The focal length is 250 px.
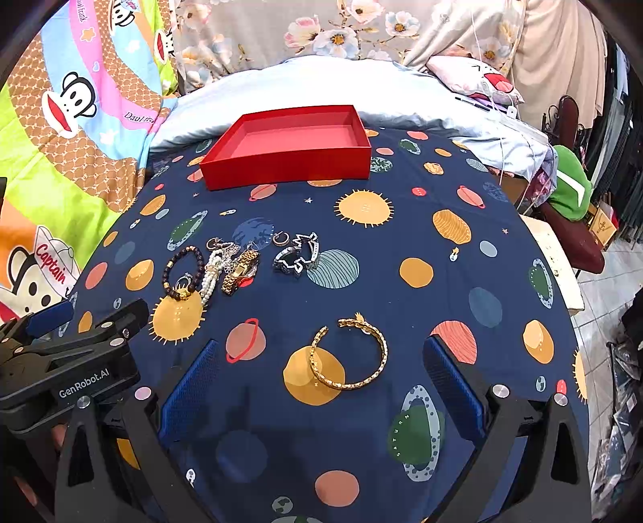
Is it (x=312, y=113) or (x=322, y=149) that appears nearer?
(x=322, y=149)

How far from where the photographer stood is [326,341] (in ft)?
0.633

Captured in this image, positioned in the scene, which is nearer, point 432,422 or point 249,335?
point 432,422

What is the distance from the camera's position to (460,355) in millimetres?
174

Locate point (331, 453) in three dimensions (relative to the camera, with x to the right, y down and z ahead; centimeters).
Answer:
(0.6, 12.6, 13.9)

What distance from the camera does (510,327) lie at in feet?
0.602

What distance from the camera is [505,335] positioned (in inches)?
7.06

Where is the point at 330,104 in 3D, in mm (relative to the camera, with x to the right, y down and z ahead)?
(16, -383, 482)

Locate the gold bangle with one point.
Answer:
(350, 354)

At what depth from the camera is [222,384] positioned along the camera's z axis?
0.562 ft

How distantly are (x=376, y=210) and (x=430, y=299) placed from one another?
12.9cm

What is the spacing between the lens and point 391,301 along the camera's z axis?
0.693ft

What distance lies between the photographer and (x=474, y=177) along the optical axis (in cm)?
34.3

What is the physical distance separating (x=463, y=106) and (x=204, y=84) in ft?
4.017

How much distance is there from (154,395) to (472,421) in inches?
4.17

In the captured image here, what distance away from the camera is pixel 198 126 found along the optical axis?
18.45 inches

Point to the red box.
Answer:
[287, 147]

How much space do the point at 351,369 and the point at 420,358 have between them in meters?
0.056

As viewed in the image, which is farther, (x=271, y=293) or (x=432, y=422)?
(x=271, y=293)
